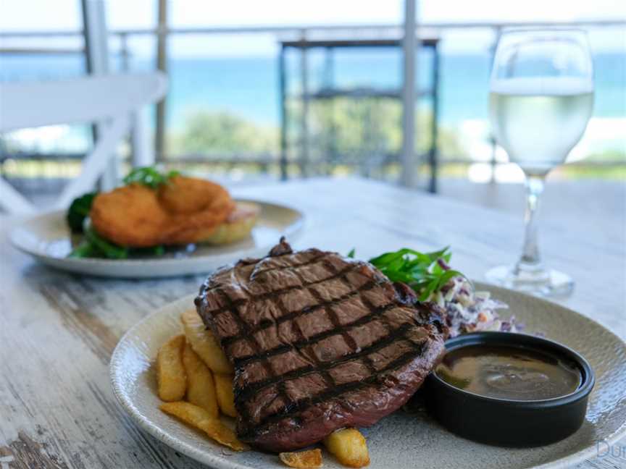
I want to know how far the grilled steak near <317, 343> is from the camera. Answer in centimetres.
The depth of the grilled steak near <317, 343> is 54.1 centimetres.

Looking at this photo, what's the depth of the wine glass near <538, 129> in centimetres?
Looking through the camera, the wine glass near <538, 129> is about 73.6 centimetres away.

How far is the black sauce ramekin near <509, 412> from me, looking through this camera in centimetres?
The distance from the camera to the black sauce ramekin near <509, 412> comes out to 51.6 centimetres.

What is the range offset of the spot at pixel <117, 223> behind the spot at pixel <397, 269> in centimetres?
Compared with the spot at pixel <397, 269>, the spot at pixel <117, 223> is farther from the lens by 16.0 centimetres.

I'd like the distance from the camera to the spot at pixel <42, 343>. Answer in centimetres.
From where the picture was taken, the spot at pixel <42, 343> is about 67.5 centimetres away.

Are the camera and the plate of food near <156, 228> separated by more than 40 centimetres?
Yep

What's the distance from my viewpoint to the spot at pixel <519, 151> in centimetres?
The z-distance from the camera to the spot at pixel <519, 151> is 75.5 centimetres.

